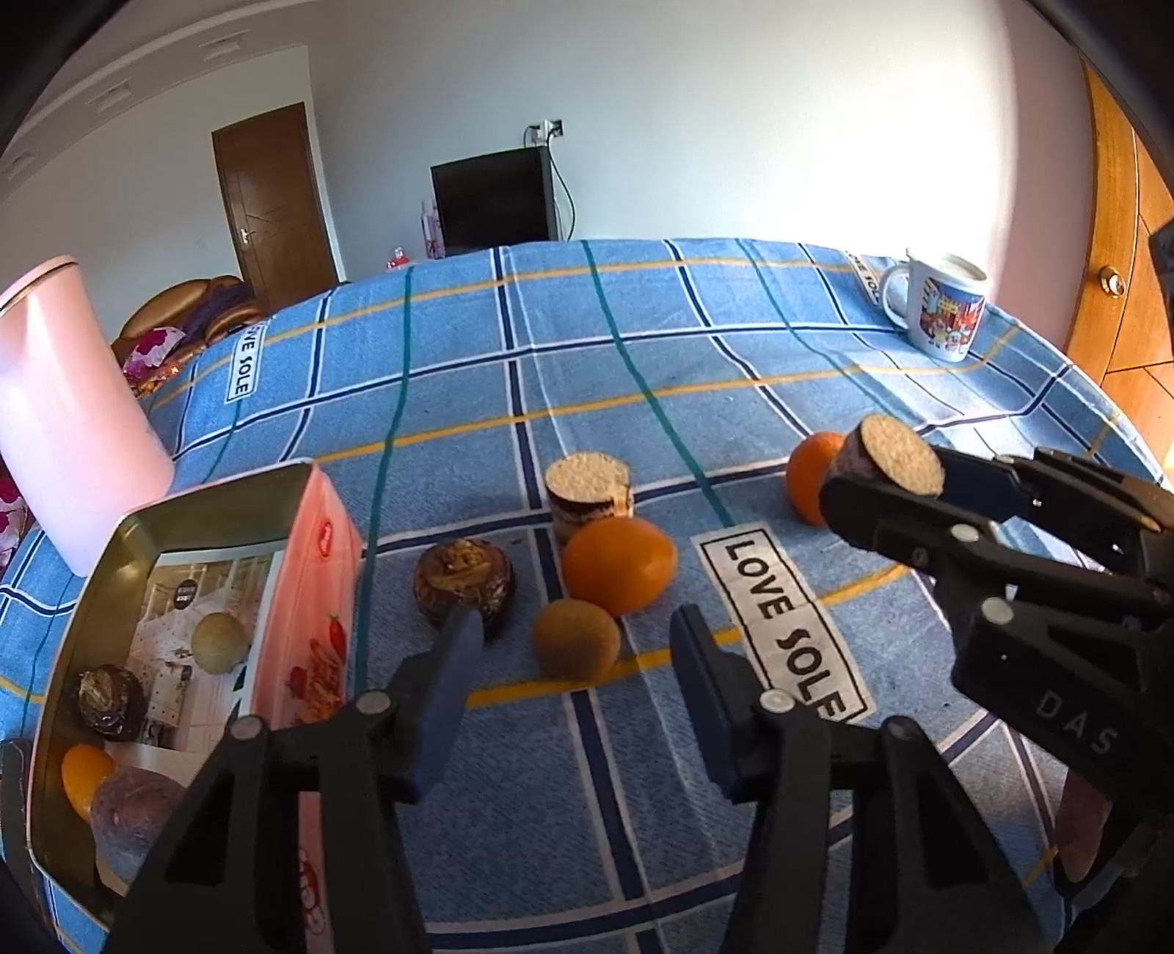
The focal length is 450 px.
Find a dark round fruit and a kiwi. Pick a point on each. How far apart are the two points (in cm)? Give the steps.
Dark round fruit: at (462, 580), depth ≈ 14.7 cm
Kiwi: at (577, 638), depth ≈ 12.8 cm
Offset across the image ≈ 4.1 cm
Depth offset = 14.7 - 12.8 = 1.9 cm
Total distance = √(offset across the image² + depth offset²) = √(4.1² + 1.9²) = 4.5 cm
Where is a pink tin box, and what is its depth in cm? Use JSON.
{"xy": [308, 558], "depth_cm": 13.5}
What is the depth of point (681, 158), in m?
1.029
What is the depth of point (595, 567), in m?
0.143
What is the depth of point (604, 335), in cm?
31.5
